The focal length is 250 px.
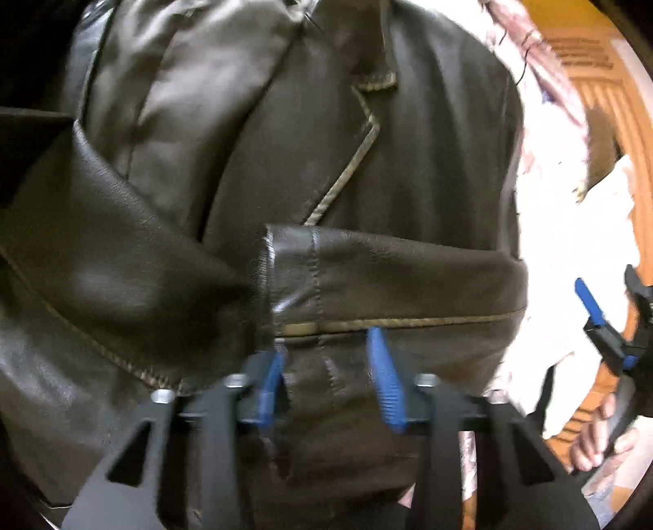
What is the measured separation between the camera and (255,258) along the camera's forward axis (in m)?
0.114

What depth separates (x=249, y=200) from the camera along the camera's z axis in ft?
0.350

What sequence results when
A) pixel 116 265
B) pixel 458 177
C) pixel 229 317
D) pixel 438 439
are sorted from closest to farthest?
pixel 438 439 → pixel 116 265 → pixel 229 317 → pixel 458 177

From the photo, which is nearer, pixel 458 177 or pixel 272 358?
pixel 272 358

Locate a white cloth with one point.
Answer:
(571, 244)

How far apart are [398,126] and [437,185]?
4.6 centimetres

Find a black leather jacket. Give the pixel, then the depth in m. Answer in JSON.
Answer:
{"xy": [367, 162], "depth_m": 0.134}

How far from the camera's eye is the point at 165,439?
1.74 inches

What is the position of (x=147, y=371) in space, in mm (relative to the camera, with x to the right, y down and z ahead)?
(-84, 48, 87)

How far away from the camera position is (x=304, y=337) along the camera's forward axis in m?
0.095

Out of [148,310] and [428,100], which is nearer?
[148,310]

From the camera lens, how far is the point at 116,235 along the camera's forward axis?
0.075 metres

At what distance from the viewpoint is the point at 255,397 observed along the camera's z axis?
68mm

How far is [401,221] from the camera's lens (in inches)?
5.80

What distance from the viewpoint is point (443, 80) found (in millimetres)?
131

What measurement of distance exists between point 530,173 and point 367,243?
1.374 ft

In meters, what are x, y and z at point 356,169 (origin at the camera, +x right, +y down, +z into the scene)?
(0.015, -0.055, 0.131)

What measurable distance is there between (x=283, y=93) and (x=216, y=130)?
4.0 centimetres

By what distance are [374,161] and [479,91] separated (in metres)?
0.114
